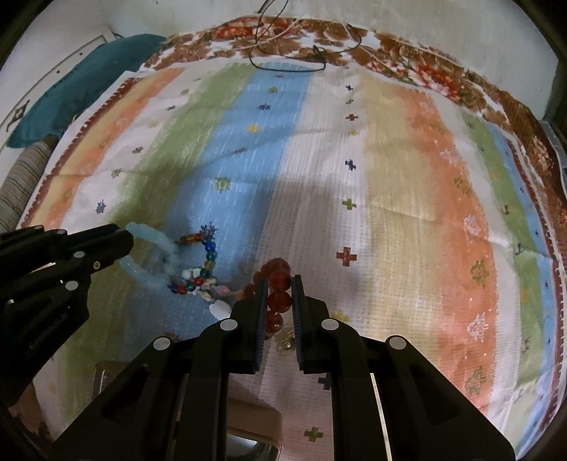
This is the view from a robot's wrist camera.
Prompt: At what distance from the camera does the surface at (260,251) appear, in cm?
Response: ~20.3 cm

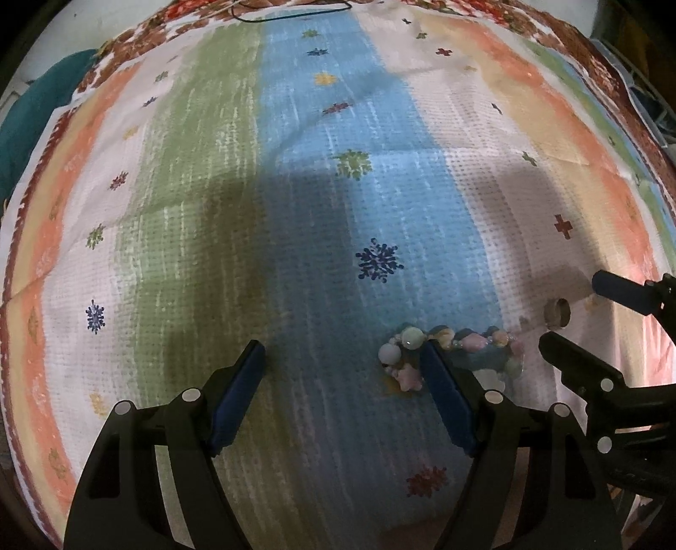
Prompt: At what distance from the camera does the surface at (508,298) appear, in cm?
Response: ~11.9 cm

